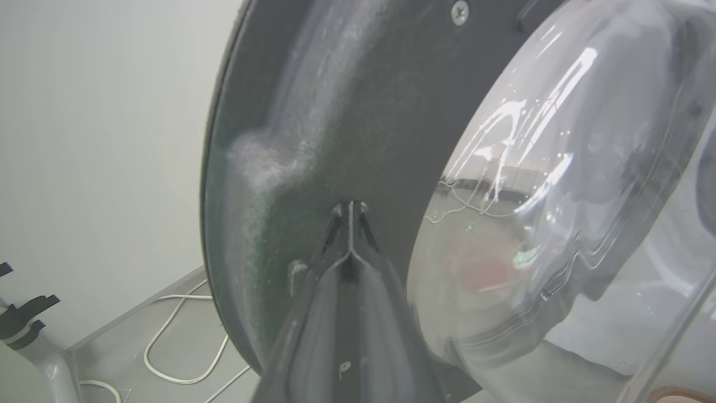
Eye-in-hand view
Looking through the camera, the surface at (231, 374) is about 59.2 centimeters away.
